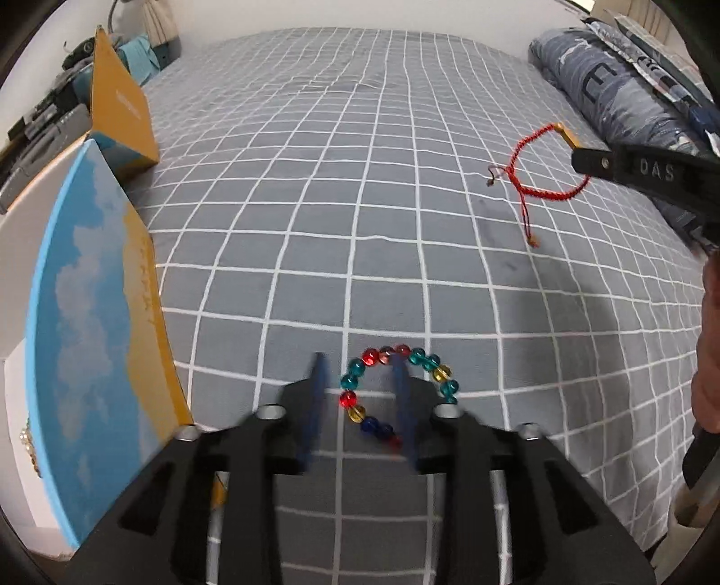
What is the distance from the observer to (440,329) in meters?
0.168

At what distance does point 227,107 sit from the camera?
37.5 cm

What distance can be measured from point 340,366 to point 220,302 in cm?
9.3

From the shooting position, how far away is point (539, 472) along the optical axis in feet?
0.147

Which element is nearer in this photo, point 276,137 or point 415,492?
point 415,492

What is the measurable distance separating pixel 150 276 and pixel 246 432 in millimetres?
177

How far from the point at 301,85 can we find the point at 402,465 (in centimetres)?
59.7

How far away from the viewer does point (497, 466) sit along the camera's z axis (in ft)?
0.191

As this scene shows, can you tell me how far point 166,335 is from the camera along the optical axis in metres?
0.161

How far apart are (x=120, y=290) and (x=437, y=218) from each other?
9.30 inches

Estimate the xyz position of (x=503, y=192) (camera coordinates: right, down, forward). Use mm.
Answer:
(151, -108, 246)

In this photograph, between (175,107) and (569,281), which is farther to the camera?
(175,107)

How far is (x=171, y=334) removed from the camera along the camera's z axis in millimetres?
161

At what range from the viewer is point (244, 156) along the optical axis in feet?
0.881

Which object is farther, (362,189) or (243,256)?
(362,189)

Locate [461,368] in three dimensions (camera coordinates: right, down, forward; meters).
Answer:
(0.063, 0.044, 0.156)

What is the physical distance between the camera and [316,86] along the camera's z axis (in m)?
0.415

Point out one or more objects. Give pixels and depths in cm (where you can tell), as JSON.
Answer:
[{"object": "box lid", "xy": [90, 315]}, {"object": "beaded bracelet", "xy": [396, 391]}, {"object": "bed", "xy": [360, 202], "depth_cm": 22.5}]
